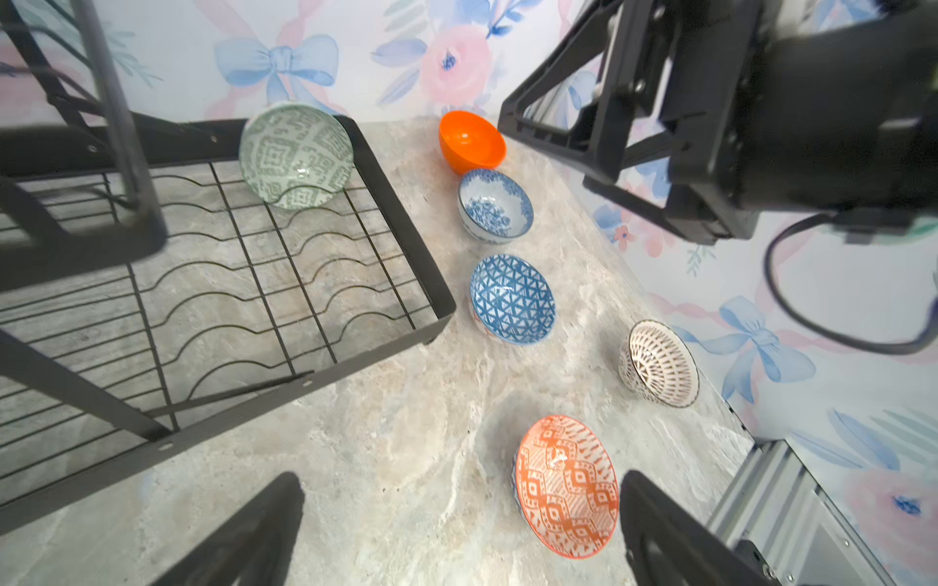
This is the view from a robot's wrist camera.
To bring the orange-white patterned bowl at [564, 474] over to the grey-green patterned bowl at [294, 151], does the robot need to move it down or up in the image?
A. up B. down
A. up
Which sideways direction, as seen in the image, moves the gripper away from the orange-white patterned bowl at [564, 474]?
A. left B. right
A. left
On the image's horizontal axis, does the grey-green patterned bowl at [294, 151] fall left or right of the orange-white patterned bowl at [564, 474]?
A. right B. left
B. left
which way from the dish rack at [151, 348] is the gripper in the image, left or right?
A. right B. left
A. right
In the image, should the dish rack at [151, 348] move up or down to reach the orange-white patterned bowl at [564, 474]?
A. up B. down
B. down
